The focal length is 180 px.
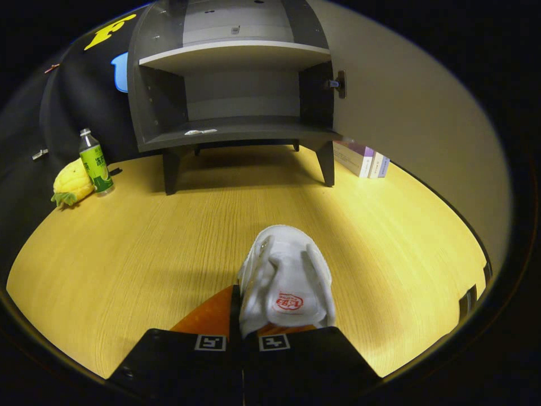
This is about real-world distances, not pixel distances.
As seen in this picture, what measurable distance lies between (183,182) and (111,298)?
0.34 metres

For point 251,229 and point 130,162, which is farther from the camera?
point 130,162

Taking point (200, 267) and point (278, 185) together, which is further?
point (278, 185)

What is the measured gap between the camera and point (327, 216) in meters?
0.30

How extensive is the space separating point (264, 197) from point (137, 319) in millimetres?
306

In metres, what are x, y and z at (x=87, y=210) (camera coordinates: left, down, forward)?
(0.459, 0.014, 0.295)

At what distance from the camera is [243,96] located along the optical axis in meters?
0.45

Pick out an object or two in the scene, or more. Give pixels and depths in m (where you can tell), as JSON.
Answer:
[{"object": "grey shoe cabinet", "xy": [232, 90], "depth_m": 0.436}, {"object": "bottom shelf", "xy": [240, 131], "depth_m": 0.277}, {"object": "green-labelled bottle", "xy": [96, 163], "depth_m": 0.303}, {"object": "wooden floor", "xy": [133, 254], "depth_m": 0.202}, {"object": "white shoe", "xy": [287, 276]}, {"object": "yellow pineapple plush toy", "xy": [72, 183]}]

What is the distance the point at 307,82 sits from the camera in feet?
1.24

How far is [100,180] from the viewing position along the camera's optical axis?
329mm

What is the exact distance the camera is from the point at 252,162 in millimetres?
511

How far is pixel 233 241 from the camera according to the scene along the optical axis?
0.798 feet

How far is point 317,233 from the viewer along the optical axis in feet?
0.86

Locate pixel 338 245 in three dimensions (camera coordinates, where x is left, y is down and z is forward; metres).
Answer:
(-0.096, 0.066, 0.238)

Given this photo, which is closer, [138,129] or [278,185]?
[138,129]

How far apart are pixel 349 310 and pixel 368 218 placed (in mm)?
197

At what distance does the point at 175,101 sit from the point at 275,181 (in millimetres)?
352

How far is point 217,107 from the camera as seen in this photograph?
463 millimetres
